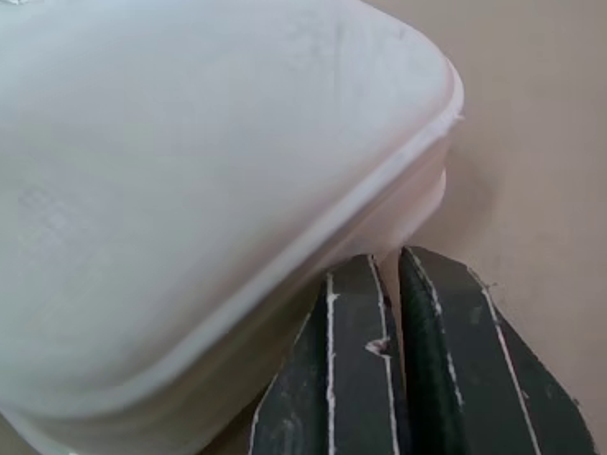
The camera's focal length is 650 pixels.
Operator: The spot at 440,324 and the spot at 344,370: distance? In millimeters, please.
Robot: 12 mm
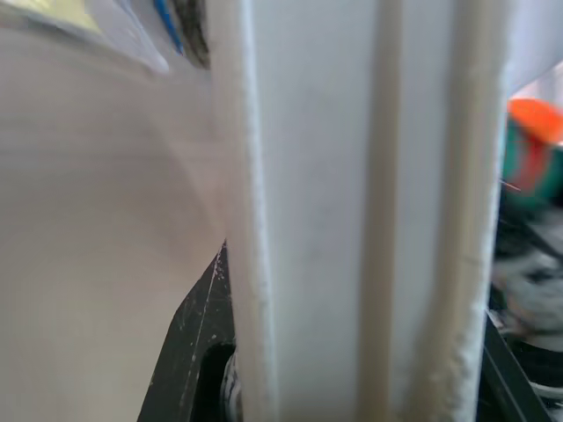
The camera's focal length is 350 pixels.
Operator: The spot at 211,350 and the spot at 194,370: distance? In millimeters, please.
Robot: 4 mm
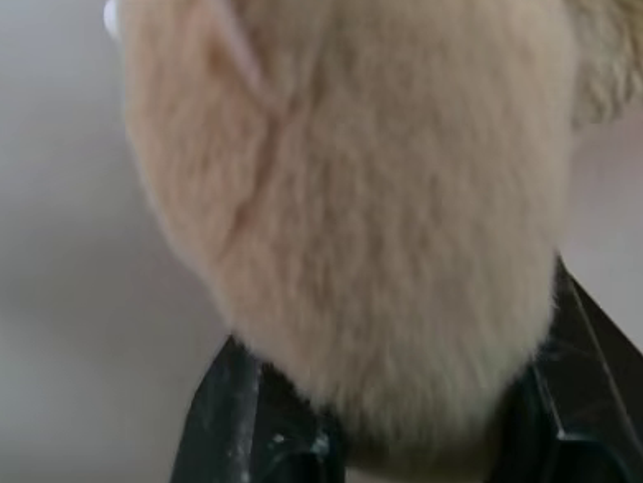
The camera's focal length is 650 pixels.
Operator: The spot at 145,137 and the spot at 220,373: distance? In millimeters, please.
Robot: 23 mm
